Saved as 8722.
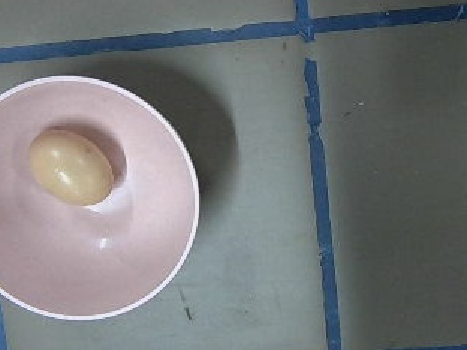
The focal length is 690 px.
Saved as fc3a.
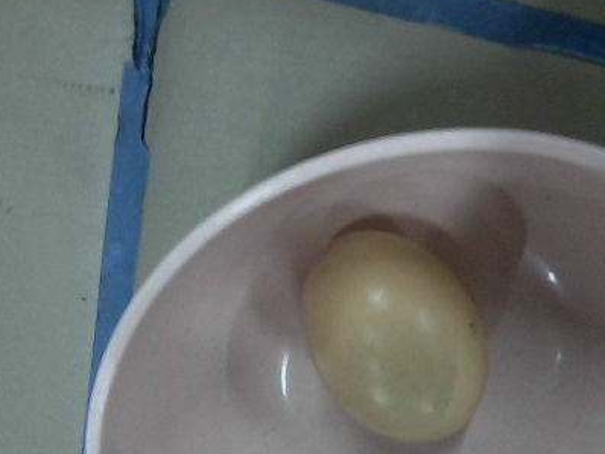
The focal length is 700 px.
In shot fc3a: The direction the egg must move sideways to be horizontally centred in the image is left.
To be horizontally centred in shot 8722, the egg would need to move right.
